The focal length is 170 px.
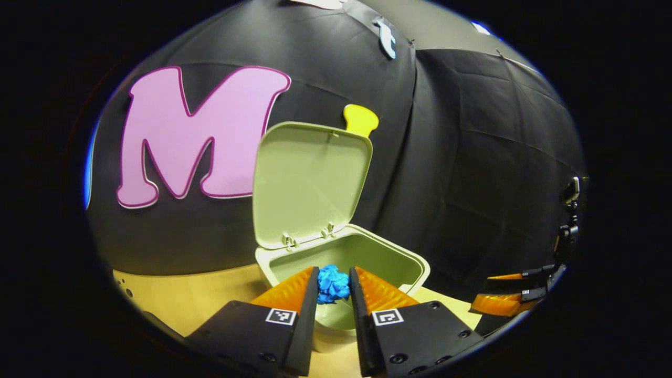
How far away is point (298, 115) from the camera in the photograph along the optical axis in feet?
1.022

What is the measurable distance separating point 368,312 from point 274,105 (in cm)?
36.2

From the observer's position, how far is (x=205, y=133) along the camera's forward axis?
0.204m

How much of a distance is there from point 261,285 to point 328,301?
430mm

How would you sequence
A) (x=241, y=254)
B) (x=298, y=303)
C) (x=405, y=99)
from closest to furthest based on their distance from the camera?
(x=298, y=303)
(x=241, y=254)
(x=405, y=99)

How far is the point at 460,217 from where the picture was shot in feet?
2.083

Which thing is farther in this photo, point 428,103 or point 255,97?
point 428,103

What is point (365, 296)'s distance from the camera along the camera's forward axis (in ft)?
0.290

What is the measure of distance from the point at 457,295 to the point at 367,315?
3.328 ft

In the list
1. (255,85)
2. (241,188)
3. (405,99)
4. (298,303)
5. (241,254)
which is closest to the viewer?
(298,303)

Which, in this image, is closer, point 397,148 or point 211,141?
point 211,141

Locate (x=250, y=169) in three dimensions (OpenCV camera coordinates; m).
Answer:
(-0.167, -0.056, 0.297)

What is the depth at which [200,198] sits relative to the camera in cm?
24.6

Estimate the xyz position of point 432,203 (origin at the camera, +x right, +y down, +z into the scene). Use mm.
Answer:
(451, 48, 682)

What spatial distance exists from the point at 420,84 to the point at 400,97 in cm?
22.1

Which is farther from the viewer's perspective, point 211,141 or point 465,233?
point 465,233

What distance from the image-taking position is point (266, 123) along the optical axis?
0.909ft

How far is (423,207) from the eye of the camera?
687 millimetres

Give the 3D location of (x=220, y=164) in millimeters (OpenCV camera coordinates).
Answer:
(-209, -63, 251)

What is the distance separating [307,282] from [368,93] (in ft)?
1.744

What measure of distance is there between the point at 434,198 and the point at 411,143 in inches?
11.92

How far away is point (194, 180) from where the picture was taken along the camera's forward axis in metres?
0.225

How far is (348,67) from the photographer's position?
333 millimetres
